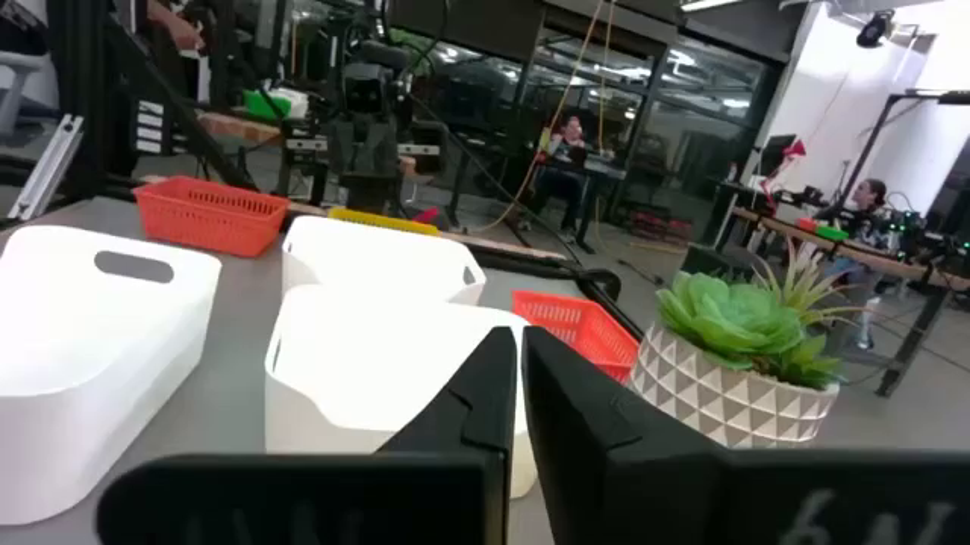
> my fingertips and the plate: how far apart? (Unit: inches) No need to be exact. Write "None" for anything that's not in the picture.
None
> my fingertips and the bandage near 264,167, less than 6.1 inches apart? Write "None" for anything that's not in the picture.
None
> How far is the fingertip position from the small potted green plant? (Unit: inches) No need to be exact. Write "None" for anything that's not in the picture.
10 inches
